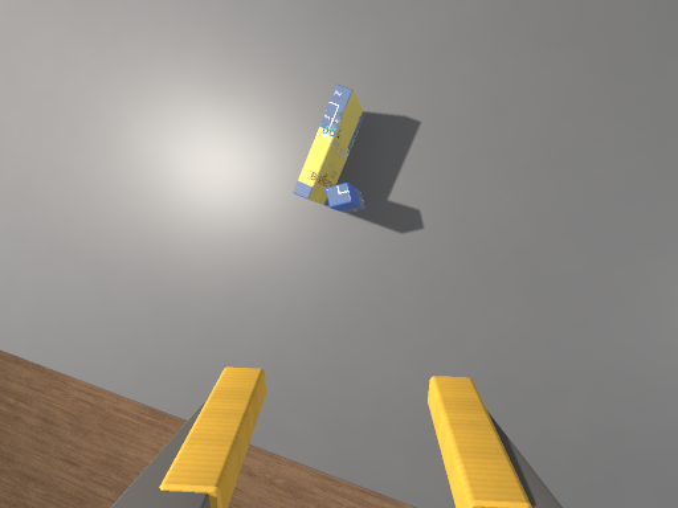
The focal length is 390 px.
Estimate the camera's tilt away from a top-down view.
approx. 12°
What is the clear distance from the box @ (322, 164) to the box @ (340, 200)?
approx. 0.9 centimeters
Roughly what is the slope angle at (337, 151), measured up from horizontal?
approx. 90°
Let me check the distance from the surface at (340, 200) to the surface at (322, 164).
approx. 3.1 centimeters
